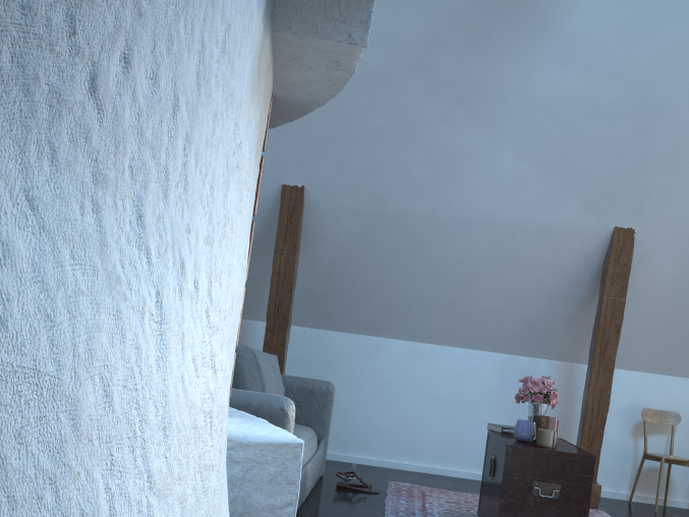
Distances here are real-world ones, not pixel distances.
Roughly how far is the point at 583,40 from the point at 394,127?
126cm

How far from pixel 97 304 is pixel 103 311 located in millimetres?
11

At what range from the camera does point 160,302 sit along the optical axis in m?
1.08

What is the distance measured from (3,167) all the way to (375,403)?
5.94m

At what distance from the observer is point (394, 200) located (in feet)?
19.8

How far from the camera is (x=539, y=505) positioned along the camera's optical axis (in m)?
4.15

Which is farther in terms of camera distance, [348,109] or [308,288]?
[308,288]

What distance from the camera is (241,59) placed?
138 cm

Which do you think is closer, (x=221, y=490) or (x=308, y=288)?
(x=221, y=490)

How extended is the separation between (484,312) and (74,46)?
5.67 meters

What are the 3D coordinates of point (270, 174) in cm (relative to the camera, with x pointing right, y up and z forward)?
(-49, 55, 606)

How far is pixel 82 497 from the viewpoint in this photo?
838 millimetres

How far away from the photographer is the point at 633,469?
21.3 ft

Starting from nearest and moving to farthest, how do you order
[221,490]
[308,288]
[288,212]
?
1. [221,490]
2. [288,212]
3. [308,288]

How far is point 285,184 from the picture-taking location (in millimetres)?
6081

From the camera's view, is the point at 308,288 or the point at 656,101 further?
the point at 308,288

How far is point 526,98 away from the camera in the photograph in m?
5.50

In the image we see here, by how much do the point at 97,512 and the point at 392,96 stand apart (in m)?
4.96

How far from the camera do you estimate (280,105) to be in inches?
82.7

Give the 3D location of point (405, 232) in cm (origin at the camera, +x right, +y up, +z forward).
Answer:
(42, 18, 616)

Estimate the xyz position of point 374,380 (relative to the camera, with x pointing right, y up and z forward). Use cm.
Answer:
(22, -91, 668)

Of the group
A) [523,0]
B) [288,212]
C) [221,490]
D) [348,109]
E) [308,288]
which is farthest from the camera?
[308,288]

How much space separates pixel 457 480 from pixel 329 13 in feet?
17.2
